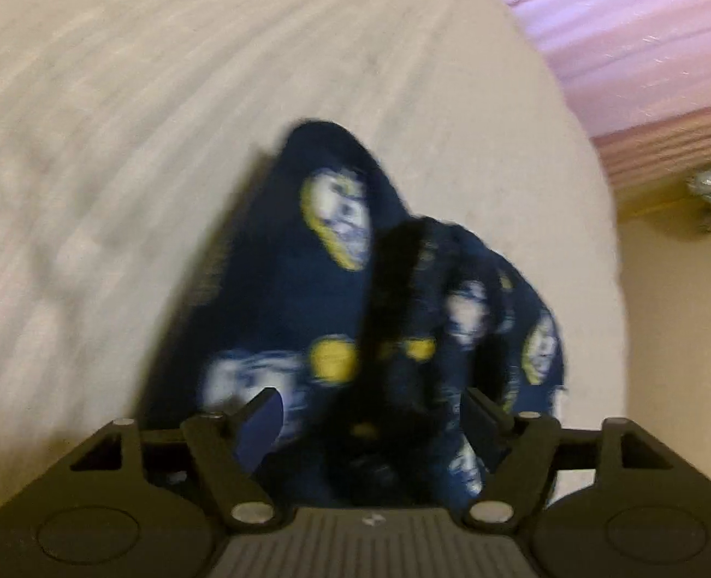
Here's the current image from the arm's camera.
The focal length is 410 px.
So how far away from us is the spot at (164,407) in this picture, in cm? Around 16.7 cm.
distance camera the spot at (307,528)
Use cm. 6.0 cm.
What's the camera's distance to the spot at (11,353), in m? The spot at (11,353) sits about 0.129 m away.
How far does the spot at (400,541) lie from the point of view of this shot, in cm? It's about 5.7 cm away.
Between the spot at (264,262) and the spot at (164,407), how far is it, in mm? The distance is about 85 mm.
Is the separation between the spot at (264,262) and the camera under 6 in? nope
